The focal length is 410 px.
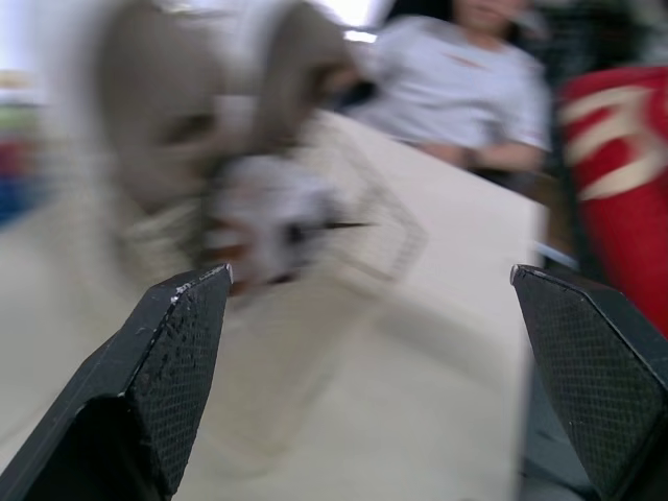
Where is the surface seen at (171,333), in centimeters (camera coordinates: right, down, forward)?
(-2.7, 1.4, 6.8)

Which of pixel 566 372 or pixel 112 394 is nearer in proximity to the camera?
pixel 112 394

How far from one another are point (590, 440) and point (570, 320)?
21 mm

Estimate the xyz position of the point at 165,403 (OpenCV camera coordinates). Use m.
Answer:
(-0.027, 0.025, 0.065)

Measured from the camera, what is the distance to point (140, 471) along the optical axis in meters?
0.062

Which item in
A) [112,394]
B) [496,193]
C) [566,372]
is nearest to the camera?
[112,394]

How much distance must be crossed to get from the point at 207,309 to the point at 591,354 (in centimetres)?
7.2

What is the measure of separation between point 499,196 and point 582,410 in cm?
82.4

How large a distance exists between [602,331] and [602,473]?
24mm

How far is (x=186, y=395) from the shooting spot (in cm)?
7.3

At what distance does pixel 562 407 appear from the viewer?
3.16 inches

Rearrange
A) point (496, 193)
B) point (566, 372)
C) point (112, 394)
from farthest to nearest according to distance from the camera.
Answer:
1. point (496, 193)
2. point (566, 372)
3. point (112, 394)

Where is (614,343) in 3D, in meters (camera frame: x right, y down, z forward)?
(0.045, 0.016, 0.066)

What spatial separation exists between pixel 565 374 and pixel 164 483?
75 mm

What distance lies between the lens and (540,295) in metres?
0.089

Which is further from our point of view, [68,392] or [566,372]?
[566,372]

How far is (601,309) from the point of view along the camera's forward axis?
69 millimetres

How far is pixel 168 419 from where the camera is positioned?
0.218 feet

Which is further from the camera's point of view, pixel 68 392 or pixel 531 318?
pixel 531 318

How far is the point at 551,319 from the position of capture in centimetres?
8.4

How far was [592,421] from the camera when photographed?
7.1 cm

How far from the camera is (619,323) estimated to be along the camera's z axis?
6.6 cm

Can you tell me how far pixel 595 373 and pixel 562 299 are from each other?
0.015 m
